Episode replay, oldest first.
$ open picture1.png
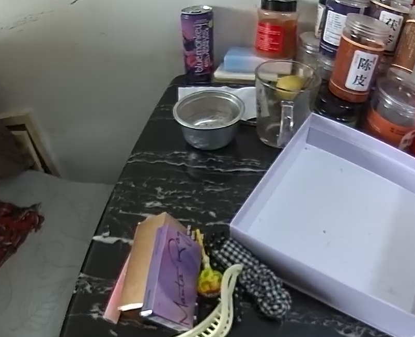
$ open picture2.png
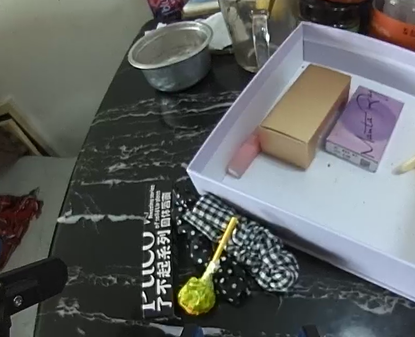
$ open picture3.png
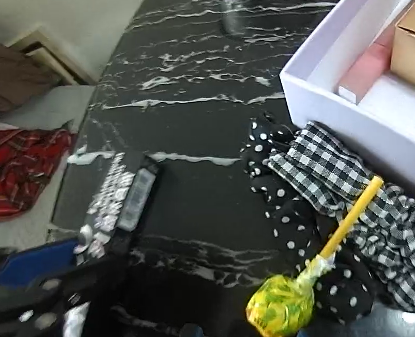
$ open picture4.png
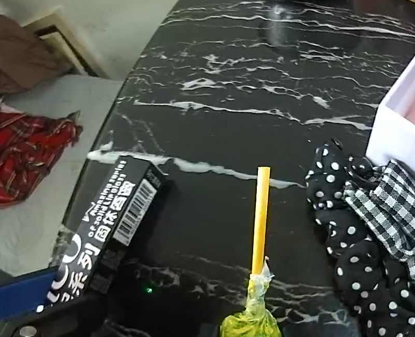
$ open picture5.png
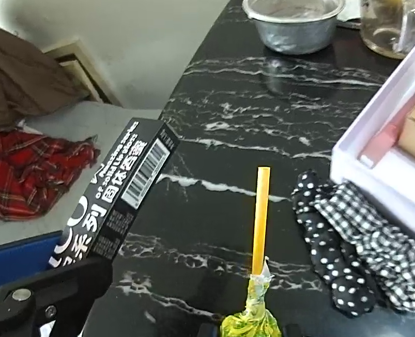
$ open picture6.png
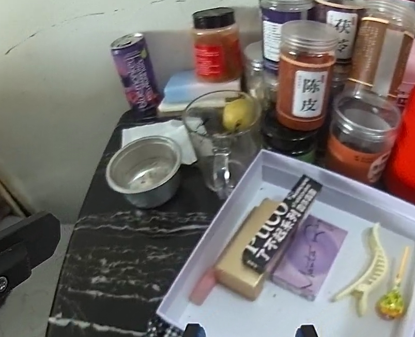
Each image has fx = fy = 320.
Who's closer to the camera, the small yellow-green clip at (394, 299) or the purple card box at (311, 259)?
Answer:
Between the small yellow-green clip at (394, 299) and the purple card box at (311, 259), the one closer to the camera is the small yellow-green clip.
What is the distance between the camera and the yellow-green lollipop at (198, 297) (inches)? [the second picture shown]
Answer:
The yellow-green lollipop at (198, 297) appears at a camera distance of 8.1 inches.
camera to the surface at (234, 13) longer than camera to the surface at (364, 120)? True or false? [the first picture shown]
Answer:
true
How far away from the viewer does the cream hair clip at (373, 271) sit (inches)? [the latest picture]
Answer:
The estimated depth of the cream hair clip at (373, 271) from the camera is 11.3 inches.
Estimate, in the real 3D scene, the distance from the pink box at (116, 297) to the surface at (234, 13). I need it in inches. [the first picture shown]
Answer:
The distance of the pink box at (116, 297) from the surface at (234, 13) is about 19.7 inches.
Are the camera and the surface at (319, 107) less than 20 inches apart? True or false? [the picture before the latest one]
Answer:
true
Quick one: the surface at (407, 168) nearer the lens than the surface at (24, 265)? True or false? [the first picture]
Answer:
true
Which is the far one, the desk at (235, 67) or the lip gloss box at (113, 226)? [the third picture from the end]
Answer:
Between the desk at (235, 67) and the lip gloss box at (113, 226), the greater distance from the camera belongs to the desk.
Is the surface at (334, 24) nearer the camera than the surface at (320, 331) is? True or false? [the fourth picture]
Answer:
false
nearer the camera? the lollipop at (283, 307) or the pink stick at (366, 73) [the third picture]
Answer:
Of the two, the lollipop at (283, 307) and the pink stick at (366, 73), the one nearest the camera is the lollipop.
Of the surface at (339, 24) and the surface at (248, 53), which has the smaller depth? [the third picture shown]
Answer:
Looking at the surface at (339, 24) and the surface at (248, 53), the camera sits closer to the surface at (339, 24).
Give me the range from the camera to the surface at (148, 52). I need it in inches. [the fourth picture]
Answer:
Relative to the camera, the surface at (148, 52) sits at a depth of 9.4 inches.
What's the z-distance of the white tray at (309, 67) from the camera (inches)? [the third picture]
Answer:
Relative to the camera, the white tray at (309, 67) sits at a depth of 4.8 inches.
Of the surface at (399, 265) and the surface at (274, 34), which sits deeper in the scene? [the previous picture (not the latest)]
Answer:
Comparing the surface at (399, 265) with the surface at (274, 34), the object at greater depth is the surface at (274, 34).
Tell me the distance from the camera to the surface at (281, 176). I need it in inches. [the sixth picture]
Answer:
By my estimate, the surface at (281, 176) is 15.1 inches from the camera.
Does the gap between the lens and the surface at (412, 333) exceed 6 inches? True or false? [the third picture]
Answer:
false
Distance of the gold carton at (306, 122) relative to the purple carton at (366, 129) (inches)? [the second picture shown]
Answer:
Measured in 3D, the distance from the purple carton at (366, 129) to the gold carton at (306, 122) is 2.4 inches.
